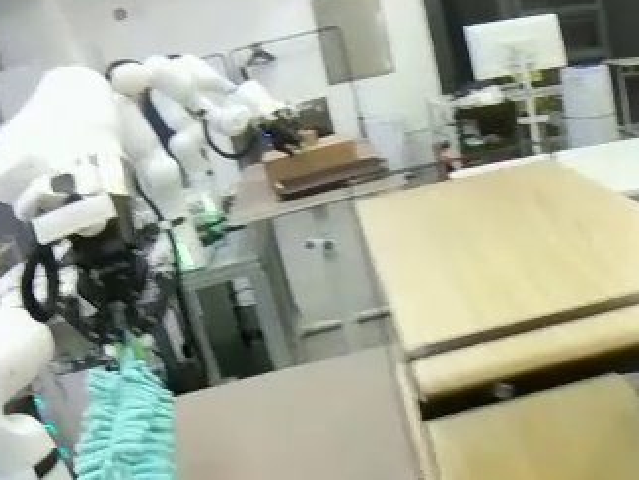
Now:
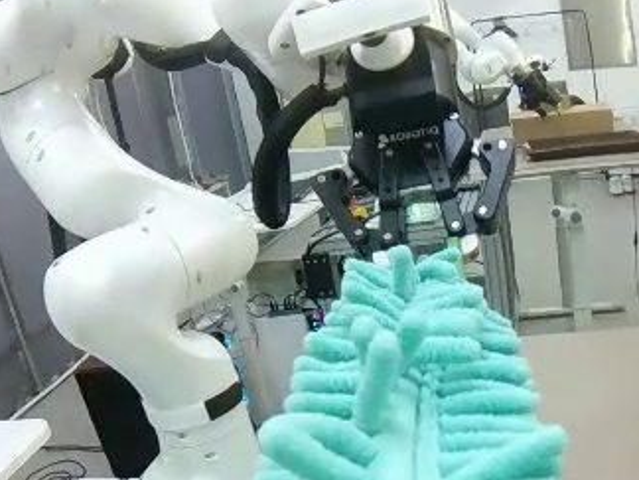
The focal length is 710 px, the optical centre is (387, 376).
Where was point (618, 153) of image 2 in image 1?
[359, 183]
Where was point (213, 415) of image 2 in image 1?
[41, 475]
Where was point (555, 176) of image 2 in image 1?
[309, 209]
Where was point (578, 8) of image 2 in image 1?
[333, 24]
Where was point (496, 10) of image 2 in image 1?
[252, 36]
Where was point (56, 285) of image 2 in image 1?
out of view
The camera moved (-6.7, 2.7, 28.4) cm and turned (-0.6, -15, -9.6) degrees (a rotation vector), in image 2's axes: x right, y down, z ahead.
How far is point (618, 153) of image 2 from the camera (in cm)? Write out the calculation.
In image 1: (359, 183)
Lens distortion: too large to triangulate
Depth ≈ 199.8 cm
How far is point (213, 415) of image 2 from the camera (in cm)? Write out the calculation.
In image 1: (41, 475)
Lens distortion: too large to triangulate
Depth ≈ 75.7 cm
